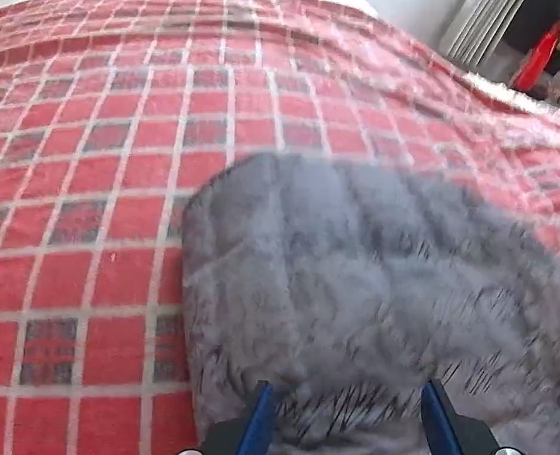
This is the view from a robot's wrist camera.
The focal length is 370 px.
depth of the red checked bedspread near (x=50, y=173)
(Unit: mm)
Maybe 284 mm.

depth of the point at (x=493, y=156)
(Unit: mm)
Maybe 462 mm.

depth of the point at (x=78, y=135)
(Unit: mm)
Maybe 318 mm.

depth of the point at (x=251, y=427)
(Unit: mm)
Maybe 88 mm.

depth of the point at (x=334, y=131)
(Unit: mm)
Maybe 384 mm.

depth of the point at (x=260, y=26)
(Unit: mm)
Maybe 509 mm.

